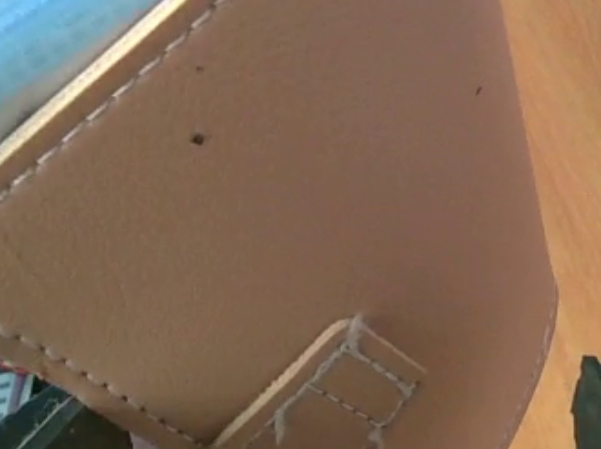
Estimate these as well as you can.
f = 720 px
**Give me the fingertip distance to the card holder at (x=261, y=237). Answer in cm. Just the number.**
2.9

